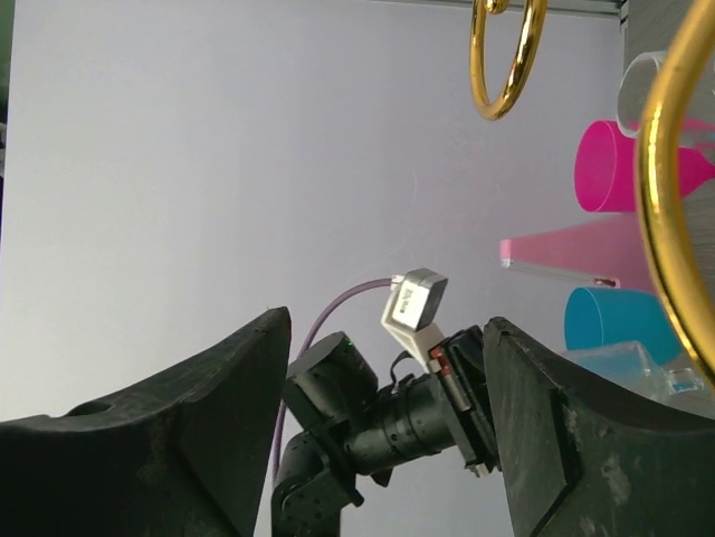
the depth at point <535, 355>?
Looks like 10.4 centimetres.
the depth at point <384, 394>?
Looks like 39.2 centimetres.
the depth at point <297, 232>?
Looks like 76.2 centimetres.
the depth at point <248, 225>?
Looks like 76.2 centimetres.
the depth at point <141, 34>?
Looks like 76.5 centimetres.
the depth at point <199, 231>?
Looks like 76.2 centimetres.
